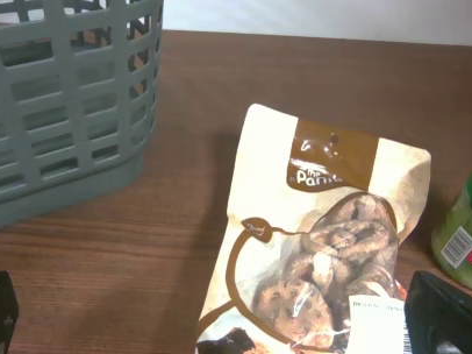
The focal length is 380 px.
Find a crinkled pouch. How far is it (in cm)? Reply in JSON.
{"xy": [329, 188], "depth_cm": 29.8}
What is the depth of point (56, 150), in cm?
25.3
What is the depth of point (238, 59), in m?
0.528
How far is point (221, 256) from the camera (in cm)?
23.7
